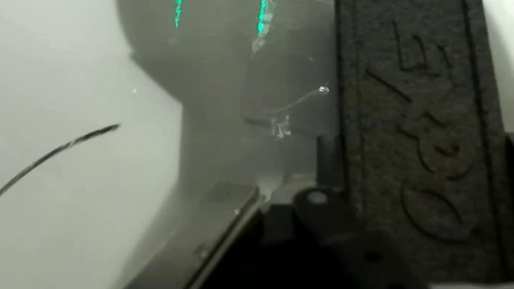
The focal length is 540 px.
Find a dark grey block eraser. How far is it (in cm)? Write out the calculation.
Location: (420, 113)
Edges: (341, 136), (500, 110)
Size in pixels = √((500 − 341)² + (136 − 110)²) = 161 px
True size ≈ 4.9 cm
Depth = focal length × true size ÷ size in pixels = 540 × 4.9 ÷ 161 = 16.4 cm
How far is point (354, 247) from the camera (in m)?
0.097
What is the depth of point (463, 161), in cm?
15.7
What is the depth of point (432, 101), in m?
0.164
